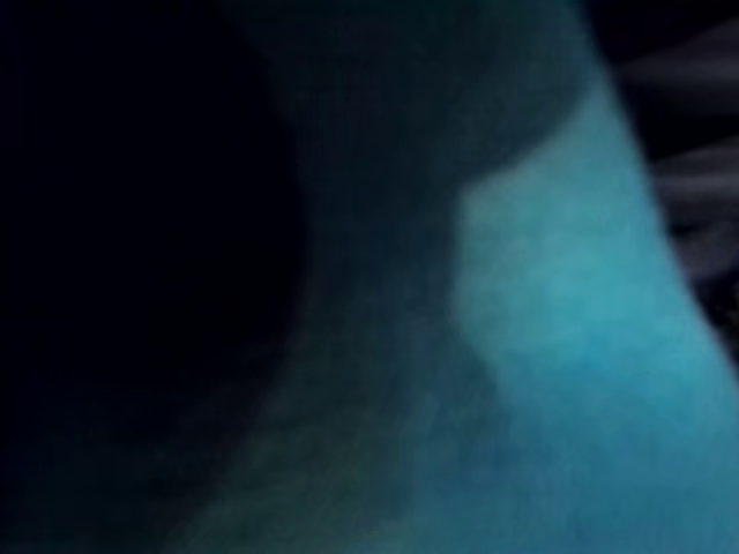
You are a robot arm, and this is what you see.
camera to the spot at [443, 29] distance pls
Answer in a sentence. In camera coordinates, the spot at [443, 29] has a depth of 7.1 cm.
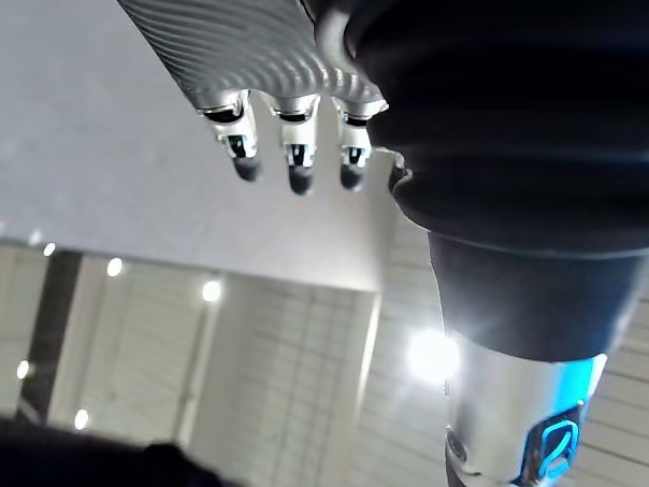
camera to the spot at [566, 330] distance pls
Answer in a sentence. In camera coordinates, the spot at [566, 330] has a depth of 7.1 cm.
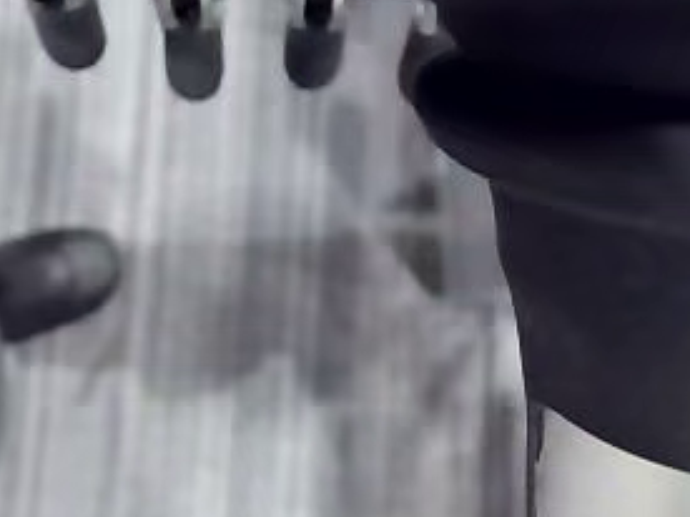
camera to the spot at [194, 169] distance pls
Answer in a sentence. In camera coordinates, the spot at [194, 169] has a depth of 56.3 cm.
